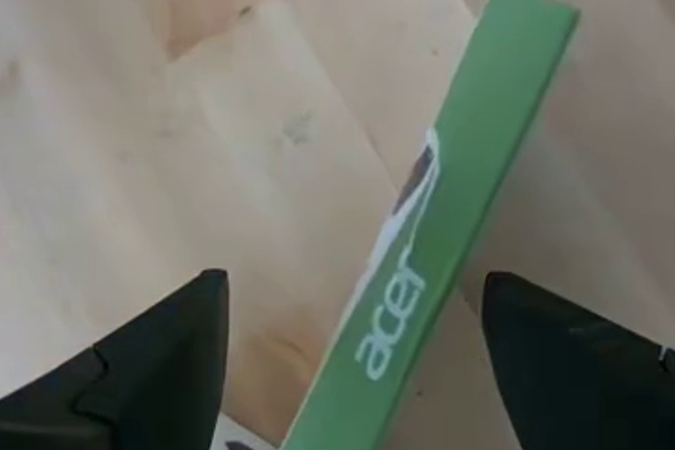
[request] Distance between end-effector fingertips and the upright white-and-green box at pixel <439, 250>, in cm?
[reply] 2cm
